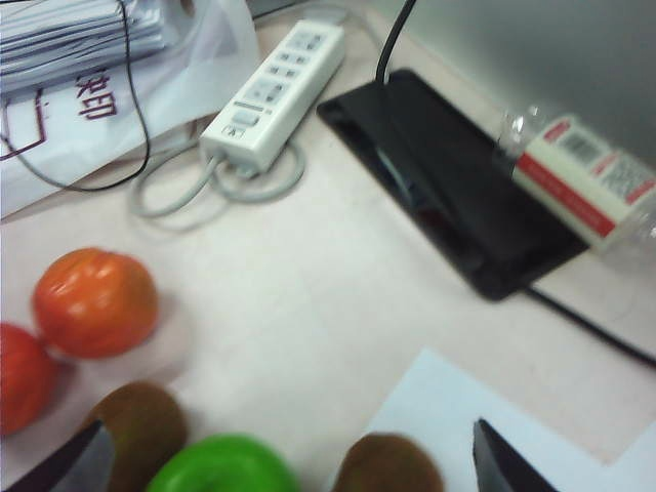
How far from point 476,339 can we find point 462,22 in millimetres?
302

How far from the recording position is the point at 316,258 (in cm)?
37.2

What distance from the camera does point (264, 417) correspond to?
308 mm

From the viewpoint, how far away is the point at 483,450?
0.09 meters

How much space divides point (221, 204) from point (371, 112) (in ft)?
0.55

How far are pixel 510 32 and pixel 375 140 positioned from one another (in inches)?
5.60

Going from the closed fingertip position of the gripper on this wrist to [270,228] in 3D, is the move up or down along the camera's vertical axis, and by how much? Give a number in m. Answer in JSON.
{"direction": "up", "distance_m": 0.051}

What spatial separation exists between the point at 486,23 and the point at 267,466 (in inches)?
15.51

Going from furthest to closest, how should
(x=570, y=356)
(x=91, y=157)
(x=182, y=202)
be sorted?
(x=91, y=157), (x=182, y=202), (x=570, y=356)

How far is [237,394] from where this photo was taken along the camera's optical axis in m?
0.32

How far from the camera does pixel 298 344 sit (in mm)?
333

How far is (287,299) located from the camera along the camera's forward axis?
1.163 ft

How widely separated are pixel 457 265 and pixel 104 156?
321 millimetres

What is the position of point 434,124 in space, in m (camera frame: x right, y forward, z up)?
(0.093, 0.433, 0.111)

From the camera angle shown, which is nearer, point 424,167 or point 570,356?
point 570,356

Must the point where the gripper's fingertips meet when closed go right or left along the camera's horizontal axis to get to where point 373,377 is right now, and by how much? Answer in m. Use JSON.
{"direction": "right", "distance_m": 0.036}

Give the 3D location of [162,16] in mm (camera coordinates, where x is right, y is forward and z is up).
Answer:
(-171, 468, 227)

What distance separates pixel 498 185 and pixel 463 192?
0.098 feet

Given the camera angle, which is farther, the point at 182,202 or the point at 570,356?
the point at 182,202

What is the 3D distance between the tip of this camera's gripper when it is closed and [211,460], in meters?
0.16

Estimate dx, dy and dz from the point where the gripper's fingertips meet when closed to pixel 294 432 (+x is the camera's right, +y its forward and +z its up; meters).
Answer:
(-0.016, 0.205, -0.084)

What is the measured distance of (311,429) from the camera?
0.30 metres

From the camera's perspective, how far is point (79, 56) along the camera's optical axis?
18.20 inches

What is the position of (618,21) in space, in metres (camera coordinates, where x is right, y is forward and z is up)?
(0.185, 0.303, 0.146)

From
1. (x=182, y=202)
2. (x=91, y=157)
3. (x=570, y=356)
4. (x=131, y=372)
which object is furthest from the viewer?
(x=91, y=157)

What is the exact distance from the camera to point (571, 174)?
12.81 inches
